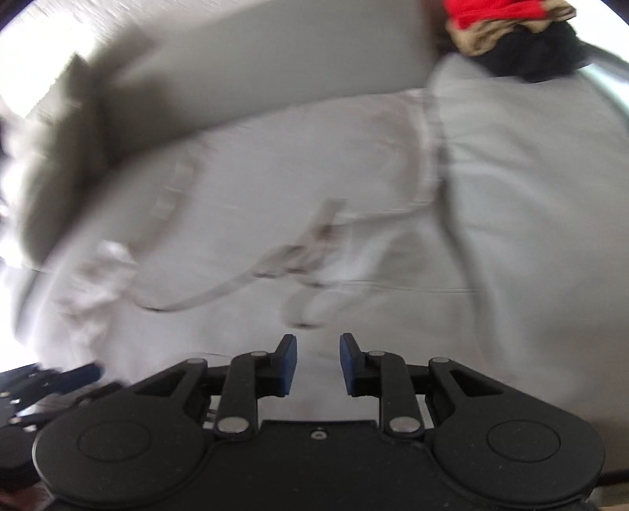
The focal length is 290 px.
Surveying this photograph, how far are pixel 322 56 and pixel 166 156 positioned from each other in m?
0.34

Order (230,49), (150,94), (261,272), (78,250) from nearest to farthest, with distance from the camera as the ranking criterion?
1. (261,272)
2. (78,250)
3. (230,49)
4. (150,94)

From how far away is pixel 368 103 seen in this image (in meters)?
0.37

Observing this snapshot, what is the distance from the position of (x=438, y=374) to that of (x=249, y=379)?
55 mm

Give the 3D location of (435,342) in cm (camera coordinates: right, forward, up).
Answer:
(6.9, 16.7, -4.3)

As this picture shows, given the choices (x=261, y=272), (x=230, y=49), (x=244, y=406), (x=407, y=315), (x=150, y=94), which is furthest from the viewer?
(x=150, y=94)

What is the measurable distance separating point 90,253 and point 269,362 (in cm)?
41.5

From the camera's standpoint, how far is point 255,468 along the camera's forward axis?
0.04 metres

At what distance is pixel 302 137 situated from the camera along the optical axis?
35.3 centimetres

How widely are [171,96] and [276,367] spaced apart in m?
0.72

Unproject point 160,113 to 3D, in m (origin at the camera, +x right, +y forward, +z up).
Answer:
(-0.403, 0.565, 0.392)

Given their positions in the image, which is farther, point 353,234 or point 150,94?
point 150,94

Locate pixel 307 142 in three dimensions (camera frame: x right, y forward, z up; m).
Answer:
(-0.021, 0.344, 0.164)

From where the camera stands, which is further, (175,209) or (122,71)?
(122,71)

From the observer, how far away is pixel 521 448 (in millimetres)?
41

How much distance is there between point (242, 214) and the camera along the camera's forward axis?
28.5cm

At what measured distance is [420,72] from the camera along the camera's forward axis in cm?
39.6

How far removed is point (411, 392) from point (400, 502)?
3.6 cm

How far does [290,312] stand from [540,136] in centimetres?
25.8

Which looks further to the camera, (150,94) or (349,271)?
(150,94)

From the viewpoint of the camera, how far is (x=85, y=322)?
243mm

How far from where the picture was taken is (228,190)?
0.32 m

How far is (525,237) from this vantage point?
0.16 meters
